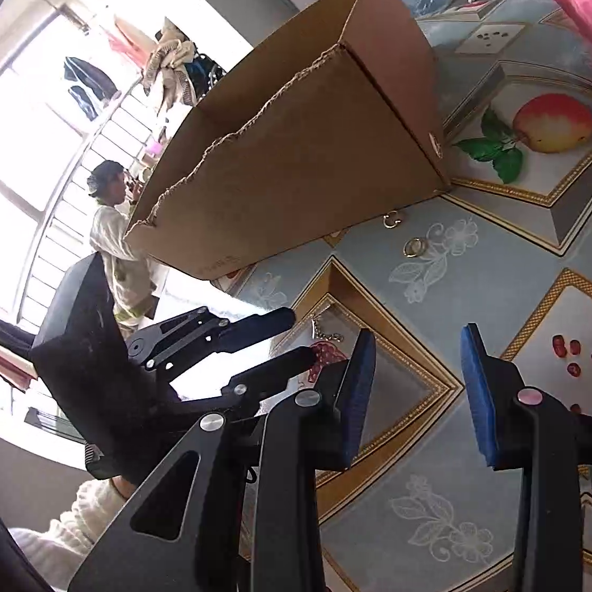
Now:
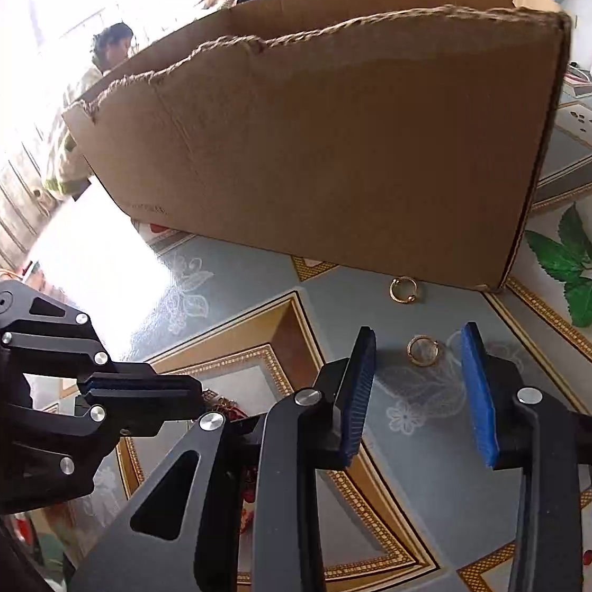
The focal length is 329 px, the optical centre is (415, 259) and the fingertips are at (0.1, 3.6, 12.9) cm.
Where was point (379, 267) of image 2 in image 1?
[373, 214]
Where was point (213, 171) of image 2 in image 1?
[249, 213]
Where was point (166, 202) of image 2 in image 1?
[231, 250]
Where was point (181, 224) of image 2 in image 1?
[247, 261]
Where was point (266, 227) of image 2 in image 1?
[298, 232]
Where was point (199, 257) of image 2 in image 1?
[267, 272]
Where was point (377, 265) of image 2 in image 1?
[371, 214]
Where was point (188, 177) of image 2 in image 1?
[236, 225]
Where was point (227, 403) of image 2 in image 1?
[316, 340]
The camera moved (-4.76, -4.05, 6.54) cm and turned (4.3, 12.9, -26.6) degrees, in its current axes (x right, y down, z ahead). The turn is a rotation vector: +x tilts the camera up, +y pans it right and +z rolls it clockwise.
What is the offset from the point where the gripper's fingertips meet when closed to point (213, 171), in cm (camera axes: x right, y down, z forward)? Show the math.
Same point in image 1: (249, 213)
Lens distortion: too large to triangulate
Depth by eye ≈ 12.0 cm
Right of the camera ≈ -8.8 cm
Down from the camera ≈ -3.8 cm
From the fingertips = (right, down, depth) - fingertips = (-8.8, -3.8, 12.0) - (0.1, 3.6, 12.9) = (-8.9, -7.4, -0.9) cm
Between the fingers? no
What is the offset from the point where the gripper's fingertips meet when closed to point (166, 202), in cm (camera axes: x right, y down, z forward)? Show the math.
Same point in image 1: (231, 250)
Lens distortion: too large to triangulate
Depth by eye ≈ 15.2 cm
Right of the camera ≈ -14.8 cm
Down from the camera ≈ -3.4 cm
From the fingertips = (right, down, depth) - fingertips = (-14.8, -3.4, 15.2) - (0.1, 3.6, 12.9) = (-14.9, -7.0, 2.3) cm
Between the fingers? no
